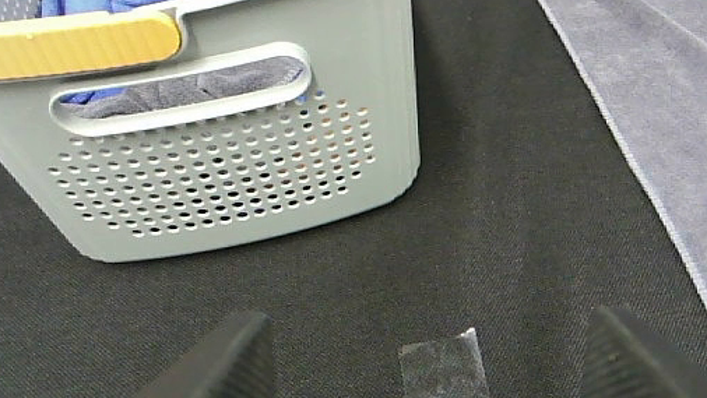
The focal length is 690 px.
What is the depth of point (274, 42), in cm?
32.8
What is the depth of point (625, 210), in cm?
44.6
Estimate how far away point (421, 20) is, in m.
0.590
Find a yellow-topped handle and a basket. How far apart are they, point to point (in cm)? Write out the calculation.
Yellow-topped handle: at (85, 41), depth ~ 29.8 cm
Basket: at (315, 151), depth ~ 39.8 cm
Difference in the image plane ~ 9.2 cm
Depth difference = 39.8 - 29.8 = 10.0 cm
Straight-line distance = sqrt(difference in the image plane**2 + depth difference**2) = sqrt(9.2**2 + 10.0**2) = 13.6 cm
